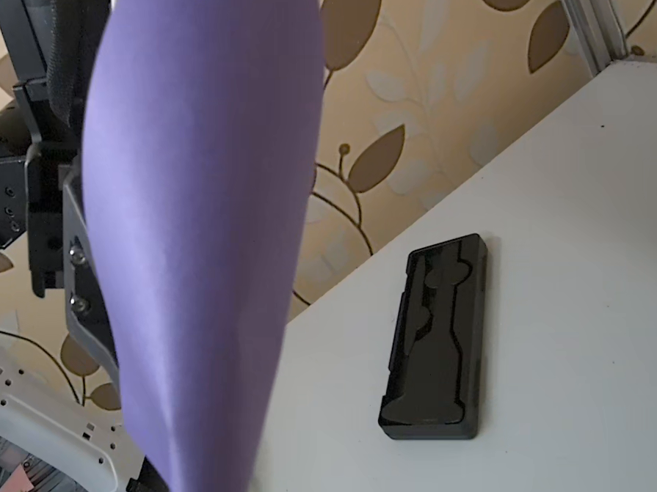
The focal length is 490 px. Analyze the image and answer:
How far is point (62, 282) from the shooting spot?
179mm

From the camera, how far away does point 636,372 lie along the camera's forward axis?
0.488 metres

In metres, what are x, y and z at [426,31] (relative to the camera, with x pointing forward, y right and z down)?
(0.772, 0.123, -0.277)

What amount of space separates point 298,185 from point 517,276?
0.585 meters

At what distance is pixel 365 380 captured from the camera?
63.3cm

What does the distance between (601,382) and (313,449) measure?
0.289m

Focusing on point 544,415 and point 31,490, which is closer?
point 544,415

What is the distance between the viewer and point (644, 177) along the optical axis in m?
0.640

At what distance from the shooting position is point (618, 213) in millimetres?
622

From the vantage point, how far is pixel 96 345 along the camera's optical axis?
0.154 meters

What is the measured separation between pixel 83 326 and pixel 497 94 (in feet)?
2.610

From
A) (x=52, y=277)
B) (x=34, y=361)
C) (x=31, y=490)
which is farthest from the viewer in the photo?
(x=31, y=490)

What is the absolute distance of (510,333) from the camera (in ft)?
1.903

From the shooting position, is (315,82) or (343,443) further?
(343,443)

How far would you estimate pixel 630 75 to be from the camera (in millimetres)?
776

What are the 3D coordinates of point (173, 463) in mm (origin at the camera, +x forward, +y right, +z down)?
(66, -22, 29)

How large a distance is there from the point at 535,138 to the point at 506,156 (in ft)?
0.125

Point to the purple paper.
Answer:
(200,226)
